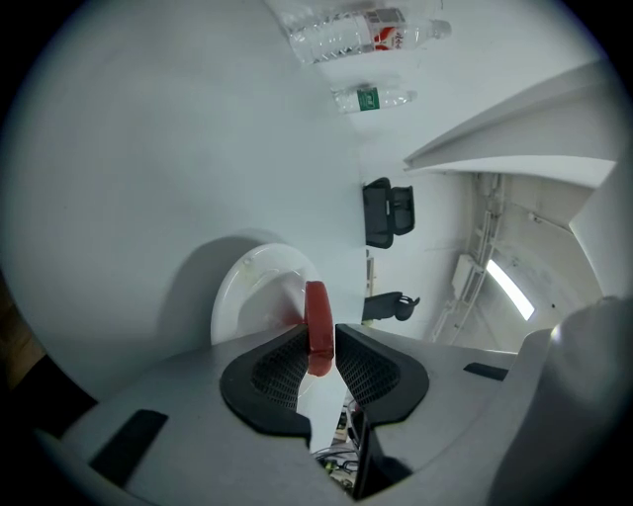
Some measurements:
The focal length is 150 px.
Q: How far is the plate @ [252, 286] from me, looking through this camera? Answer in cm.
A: 7.9
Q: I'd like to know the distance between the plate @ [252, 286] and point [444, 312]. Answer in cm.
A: 448.0
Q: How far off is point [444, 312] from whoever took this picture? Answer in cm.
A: 294.6
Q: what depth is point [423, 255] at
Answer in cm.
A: 298.4
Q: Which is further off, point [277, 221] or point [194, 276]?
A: point [277, 221]
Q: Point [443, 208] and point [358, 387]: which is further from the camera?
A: point [443, 208]
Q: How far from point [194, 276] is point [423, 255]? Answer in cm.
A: 376.1
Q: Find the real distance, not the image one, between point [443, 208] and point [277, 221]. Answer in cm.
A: 362.0
